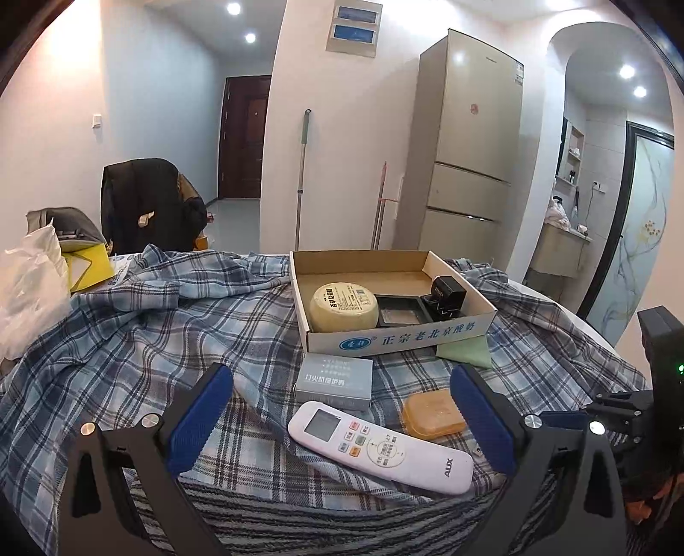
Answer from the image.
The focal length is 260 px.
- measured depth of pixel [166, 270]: 12.6 inches
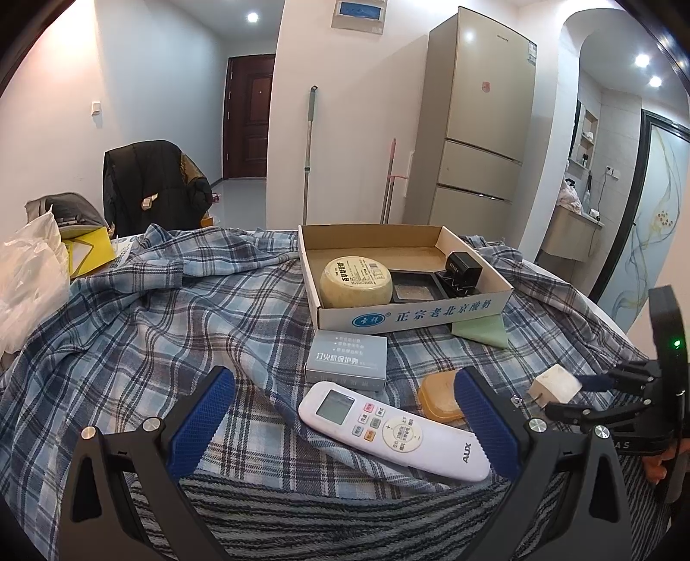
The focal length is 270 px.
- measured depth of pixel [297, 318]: 10.4 inches
